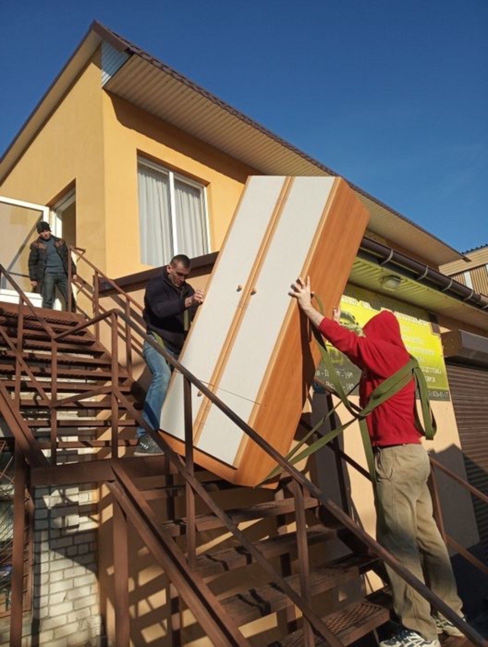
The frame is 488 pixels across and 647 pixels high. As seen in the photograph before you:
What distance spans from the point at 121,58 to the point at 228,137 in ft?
7.31

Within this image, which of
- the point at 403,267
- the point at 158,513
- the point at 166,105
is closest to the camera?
the point at 158,513

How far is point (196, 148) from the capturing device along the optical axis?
27.9 feet

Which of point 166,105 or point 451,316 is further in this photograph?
point 451,316

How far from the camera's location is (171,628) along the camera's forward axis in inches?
147

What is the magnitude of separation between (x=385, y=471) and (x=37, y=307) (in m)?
5.17

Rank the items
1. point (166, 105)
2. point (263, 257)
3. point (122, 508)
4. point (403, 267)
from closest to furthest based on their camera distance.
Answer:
point (122, 508) < point (263, 257) < point (403, 267) < point (166, 105)

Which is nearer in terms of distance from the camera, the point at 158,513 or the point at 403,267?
the point at 158,513

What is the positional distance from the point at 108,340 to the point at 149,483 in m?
1.91

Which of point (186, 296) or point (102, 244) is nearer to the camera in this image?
point (186, 296)

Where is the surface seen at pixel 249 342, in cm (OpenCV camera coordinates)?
(4, 13, 340)

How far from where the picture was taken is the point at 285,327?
327 cm

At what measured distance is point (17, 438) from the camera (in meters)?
3.86

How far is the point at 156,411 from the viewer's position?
422cm

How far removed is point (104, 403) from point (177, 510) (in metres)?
1.18

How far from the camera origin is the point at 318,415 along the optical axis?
4836 millimetres

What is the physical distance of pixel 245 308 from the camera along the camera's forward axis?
3564 mm

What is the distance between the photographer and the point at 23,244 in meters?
7.94

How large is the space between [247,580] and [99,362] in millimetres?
2543

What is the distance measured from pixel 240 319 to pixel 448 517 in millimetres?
4809

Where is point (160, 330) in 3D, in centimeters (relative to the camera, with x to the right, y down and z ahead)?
(-74, 6, 450)

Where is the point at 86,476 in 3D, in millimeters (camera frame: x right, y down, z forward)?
(-1041, 1010, 3330)

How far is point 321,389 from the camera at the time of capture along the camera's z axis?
4.92 metres
